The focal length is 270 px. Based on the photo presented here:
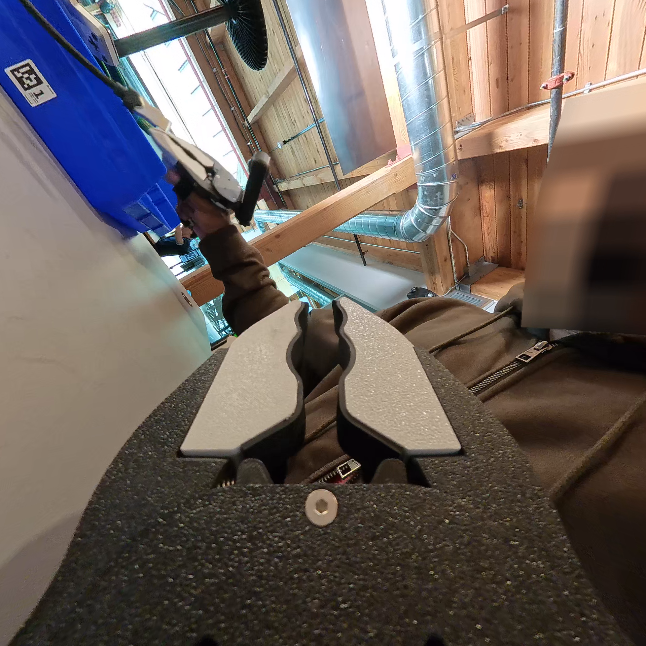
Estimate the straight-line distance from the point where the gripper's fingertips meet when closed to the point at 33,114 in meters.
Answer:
0.432

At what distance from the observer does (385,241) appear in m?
3.952

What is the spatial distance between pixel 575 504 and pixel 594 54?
2.364 m

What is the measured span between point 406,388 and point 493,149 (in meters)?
2.284

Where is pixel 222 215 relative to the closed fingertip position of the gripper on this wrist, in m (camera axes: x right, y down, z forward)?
(-0.177, -0.180, 0.334)

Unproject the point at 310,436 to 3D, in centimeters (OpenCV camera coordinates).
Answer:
(-1.2, 11.2, 26.8)

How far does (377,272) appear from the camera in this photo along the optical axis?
3.668 meters

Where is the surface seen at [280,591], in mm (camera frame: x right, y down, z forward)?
(-6, 40, 40)

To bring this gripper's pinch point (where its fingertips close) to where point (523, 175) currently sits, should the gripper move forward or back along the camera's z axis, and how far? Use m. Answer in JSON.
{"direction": "forward", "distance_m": 1.891}

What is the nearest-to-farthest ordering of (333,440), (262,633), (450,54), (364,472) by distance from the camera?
(262,633) < (364,472) < (333,440) < (450,54)

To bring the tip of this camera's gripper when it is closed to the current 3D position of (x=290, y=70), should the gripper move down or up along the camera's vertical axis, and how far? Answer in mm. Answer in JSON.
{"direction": "up", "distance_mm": 3022}

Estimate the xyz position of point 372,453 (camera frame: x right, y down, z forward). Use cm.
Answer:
(1.3, 3.3, 6.9)

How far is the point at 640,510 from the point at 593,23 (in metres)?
2.366

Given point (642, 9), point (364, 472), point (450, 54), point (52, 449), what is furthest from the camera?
point (450, 54)

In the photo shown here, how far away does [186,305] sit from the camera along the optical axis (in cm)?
51.3

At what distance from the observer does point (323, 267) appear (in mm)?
4558

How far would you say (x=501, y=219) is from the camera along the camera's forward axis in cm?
236.8

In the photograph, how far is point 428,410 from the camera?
0.072m

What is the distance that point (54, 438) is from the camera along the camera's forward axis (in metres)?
0.106

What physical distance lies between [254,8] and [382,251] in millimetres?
3092

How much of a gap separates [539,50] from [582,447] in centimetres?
246.4

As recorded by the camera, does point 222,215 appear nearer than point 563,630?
No

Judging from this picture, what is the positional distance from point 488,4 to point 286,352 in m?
2.733

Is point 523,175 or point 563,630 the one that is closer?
point 563,630

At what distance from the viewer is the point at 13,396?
10.2cm

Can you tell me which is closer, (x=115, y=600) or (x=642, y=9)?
(x=115, y=600)

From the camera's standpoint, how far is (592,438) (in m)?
0.188
